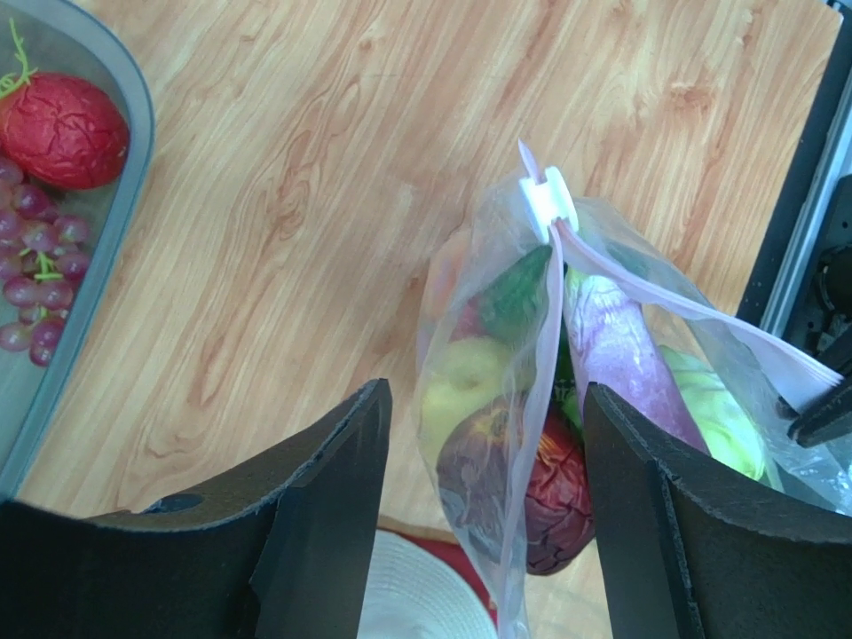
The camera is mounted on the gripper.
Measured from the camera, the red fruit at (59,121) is 0.323 m away.
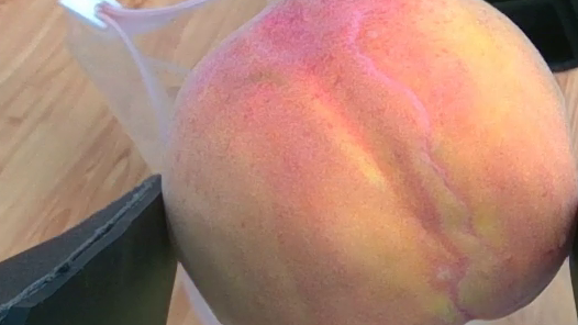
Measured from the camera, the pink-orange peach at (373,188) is 0.113 m away.
